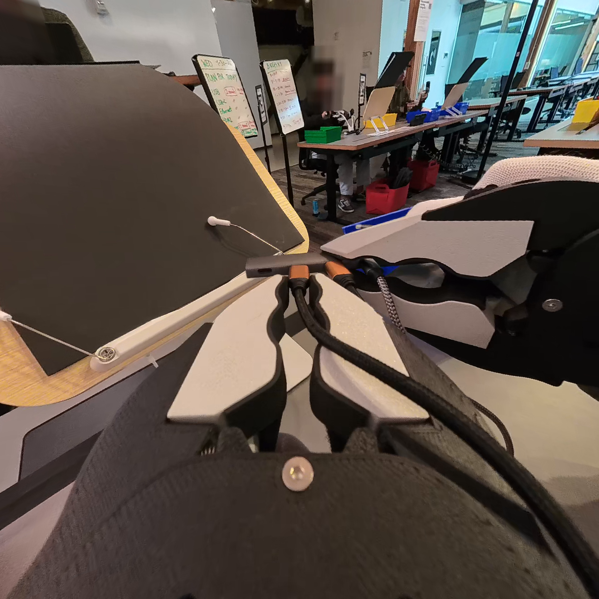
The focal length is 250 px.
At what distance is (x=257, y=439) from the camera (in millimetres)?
297

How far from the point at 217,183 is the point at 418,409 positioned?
1.076 feet

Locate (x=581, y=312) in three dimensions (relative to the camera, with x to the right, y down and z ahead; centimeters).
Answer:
(11.1, 0.5, 9.9)

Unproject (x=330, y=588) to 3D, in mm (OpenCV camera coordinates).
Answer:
(5, 42, 37)

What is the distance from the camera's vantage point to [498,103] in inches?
126.06

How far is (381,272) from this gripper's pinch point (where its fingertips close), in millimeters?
47

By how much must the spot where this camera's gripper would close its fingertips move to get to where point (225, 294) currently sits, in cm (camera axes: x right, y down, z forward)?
(-7.5, 0.6, 11.2)

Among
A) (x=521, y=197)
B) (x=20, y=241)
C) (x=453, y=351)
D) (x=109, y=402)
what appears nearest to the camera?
(x=521, y=197)

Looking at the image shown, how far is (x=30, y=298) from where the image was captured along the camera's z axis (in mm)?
204

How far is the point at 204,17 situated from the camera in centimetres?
333.3

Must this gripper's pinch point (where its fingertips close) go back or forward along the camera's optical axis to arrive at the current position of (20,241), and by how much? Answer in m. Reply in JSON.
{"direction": "forward", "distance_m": 0.070}

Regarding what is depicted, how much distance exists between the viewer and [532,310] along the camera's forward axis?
0.356ft

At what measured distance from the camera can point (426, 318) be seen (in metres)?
0.14

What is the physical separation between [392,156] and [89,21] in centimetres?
366.1

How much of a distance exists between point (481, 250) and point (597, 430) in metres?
0.35

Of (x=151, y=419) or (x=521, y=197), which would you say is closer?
(x=151, y=419)

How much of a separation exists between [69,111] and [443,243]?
0.41 metres

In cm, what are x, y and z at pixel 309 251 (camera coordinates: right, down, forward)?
(8.9, -42.5, 221.4)

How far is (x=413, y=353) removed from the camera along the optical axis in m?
0.08

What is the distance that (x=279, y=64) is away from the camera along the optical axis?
1327mm

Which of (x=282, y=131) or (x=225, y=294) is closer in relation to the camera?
(x=225, y=294)

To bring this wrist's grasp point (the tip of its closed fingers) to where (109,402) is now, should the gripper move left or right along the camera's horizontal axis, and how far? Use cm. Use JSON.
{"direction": "left", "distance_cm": 28.4}

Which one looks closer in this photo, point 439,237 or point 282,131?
point 439,237

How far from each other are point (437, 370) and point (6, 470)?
511 millimetres

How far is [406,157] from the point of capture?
9.678 ft

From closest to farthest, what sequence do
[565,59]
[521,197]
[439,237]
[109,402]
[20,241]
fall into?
[521,197] → [439,237] → [20,241] → [109,402] → [565,59]

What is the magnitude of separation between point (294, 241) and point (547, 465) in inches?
14.57
